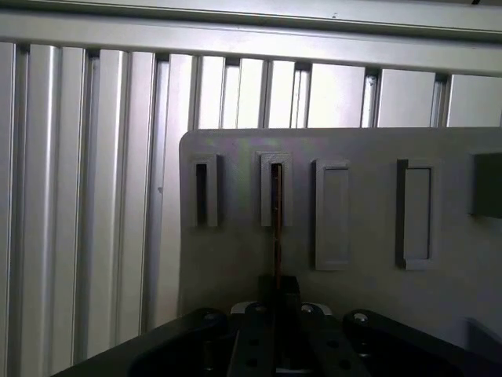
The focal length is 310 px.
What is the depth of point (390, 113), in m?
0.173
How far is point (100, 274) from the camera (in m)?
0.180
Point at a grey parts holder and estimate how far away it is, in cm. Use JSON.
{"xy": [342, 228], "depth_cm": 16.2}
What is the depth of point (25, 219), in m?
0.179
